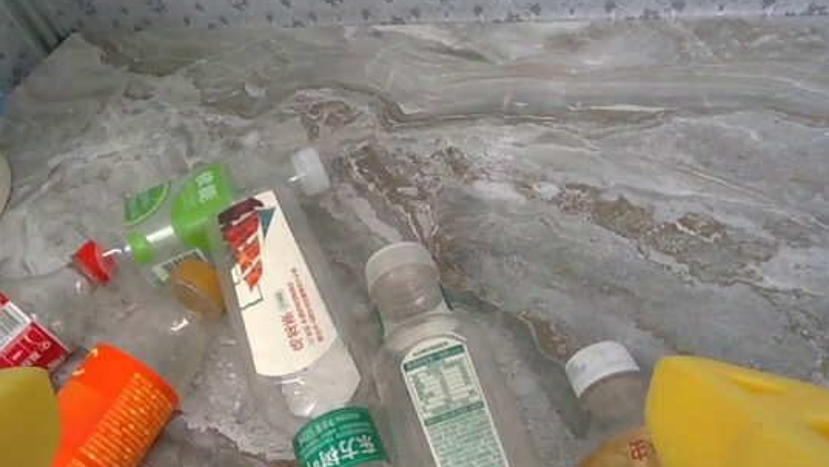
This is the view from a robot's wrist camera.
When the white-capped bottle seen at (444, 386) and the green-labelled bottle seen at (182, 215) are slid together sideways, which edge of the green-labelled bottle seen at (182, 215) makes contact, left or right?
right
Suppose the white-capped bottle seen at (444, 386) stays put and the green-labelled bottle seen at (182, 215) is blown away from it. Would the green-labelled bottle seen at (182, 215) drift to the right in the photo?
no
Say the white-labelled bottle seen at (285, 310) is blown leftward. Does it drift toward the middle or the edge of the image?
the edge
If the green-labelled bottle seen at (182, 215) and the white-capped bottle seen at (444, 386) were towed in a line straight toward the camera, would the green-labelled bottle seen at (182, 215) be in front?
no
